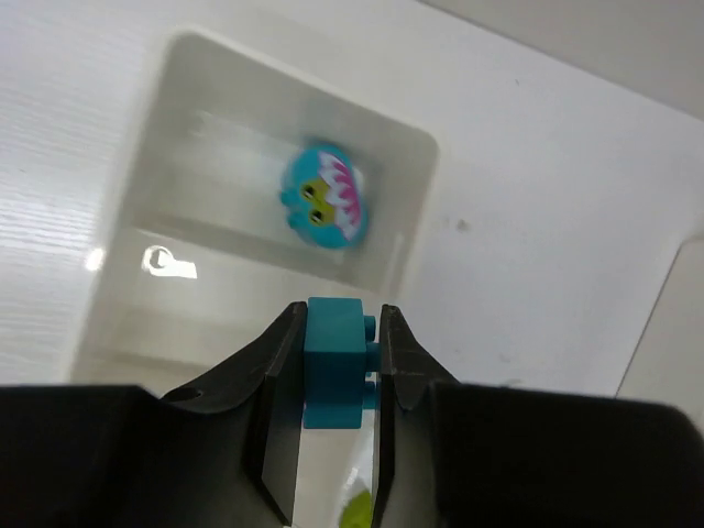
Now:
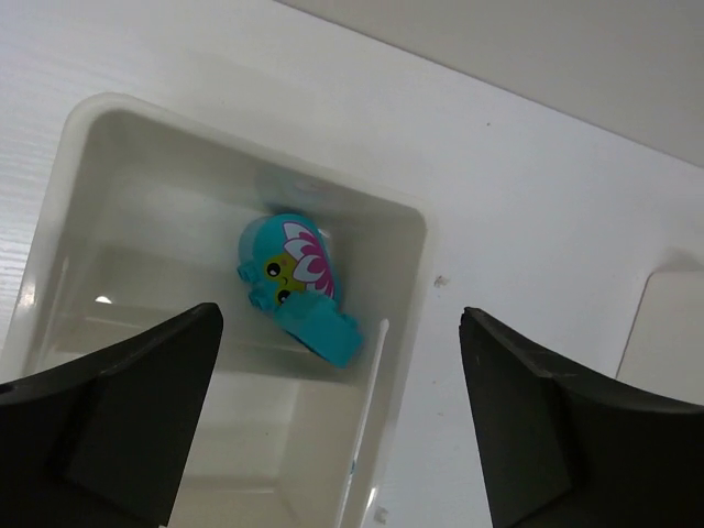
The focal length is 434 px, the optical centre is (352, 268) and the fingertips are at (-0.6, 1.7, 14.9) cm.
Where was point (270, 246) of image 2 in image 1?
[307, 172]
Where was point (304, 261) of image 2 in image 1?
[335, 187]
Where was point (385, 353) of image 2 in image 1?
[397, 264]
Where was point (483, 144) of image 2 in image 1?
[510, 100]
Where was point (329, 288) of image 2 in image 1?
[356, 212]
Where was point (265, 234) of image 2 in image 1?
[304, 161]
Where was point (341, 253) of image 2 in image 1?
[370, 190]
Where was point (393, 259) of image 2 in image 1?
[409, 182]
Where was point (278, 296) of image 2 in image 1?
[312, 215]
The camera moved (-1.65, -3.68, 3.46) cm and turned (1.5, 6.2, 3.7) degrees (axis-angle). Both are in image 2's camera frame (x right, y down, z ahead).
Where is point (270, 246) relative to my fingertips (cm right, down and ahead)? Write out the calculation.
Match in image 1: (307, 172)
Lens distortion: small
With the camera's turn undone = (307, 172) rotated by (-1.5, -6.2, -3.7) degrees = (253, 187)
Parallax in y = 187 - 246 = -59 px
Pixels from centre = 187 - 268 = -81 px
Depth = (focal length * move down - pixels from centre * move ahead) / parallax = (434 * (-3.68) - (-81) * 3.46) / (-59) = (-1597.12 - (-280.26)) / (-59) = -1316.86 / (-59) = 22.3 cm
Right of the camera = (x - centre x) * depth / focal length = (270 - 352) * 22.3 / 434 = -4.2 cm
Down from the camera = (y - centre y) * depth / focal length = (246 - 268) * 22.3 / 434 = -1.1 cm
From the fingertips = (right, down, depth) - fingertips = (-4.2, -1.1, 22.3) - (-0.6, 1.7, 14.9) = (-3.6, -2.8, 7.4) cm
Would the fingertips close on that exact spot? no
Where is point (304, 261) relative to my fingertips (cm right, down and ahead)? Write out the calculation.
Match in image 1: (335, 187)
Lens distortion: small
With the camera's turn undone = (335, 187) rotated by (-1.5, -6.2, -3.7) degrees = (283, 201)
Parallax in y = 201 - 261 = -60 px
Pixels from centre = 201 - 268 = -67 px
Depth = (focal length * move down - pixels from centre * move ahead) / parallax = (434 * (-3.68) - (-67) * 3.46) / (-60) = (-1597.12 - (-231.82)) / (-60) = -1365.3 / (-60) = 22.8 cm
Right of the camera = (x - centre x) * depth / focal length = (304 - 352) * 22.8 / 434 = -2.5 cm
Down from the camera = (y - centre y) * depth / focal length = (261 - 268) * 22.8 / 434 = -0.4 cm
From the fingertips = (right, down, depth) - fingertips = (-2.5, -0.4, 22.8) - (-0.6, 1.7, 14.9) = (-1.9, -2.1, 7.9) cm
Would the fingertips close on that exact spot? no
